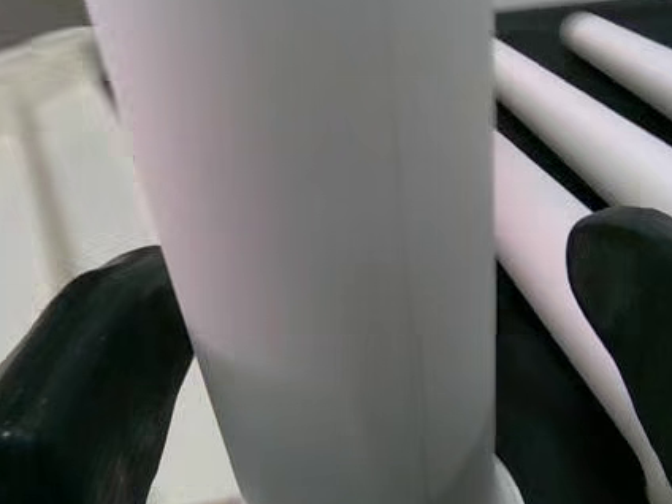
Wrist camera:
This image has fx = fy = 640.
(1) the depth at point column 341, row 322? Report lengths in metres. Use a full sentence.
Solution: From where the picture was taken, point column 341, row 322 is about 0.066 metres away.
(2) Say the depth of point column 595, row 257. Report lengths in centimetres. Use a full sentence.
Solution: The camera is separated from point column 595, row 257 by 9.2 centimetres.
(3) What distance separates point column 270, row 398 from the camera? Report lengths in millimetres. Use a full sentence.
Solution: The estimated depth of point column 270, row 398 from the camera is 74 millimetres.
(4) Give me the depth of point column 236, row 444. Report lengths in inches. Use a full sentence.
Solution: The distance from the camera to point column 236, row 444 is 3.3 inches.
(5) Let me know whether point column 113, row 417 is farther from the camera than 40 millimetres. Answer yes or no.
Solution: Yes
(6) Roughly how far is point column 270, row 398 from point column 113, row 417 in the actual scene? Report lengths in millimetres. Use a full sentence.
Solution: The distance from point column 270, row 398 to point column 113, row 417 is 17 millimetres.
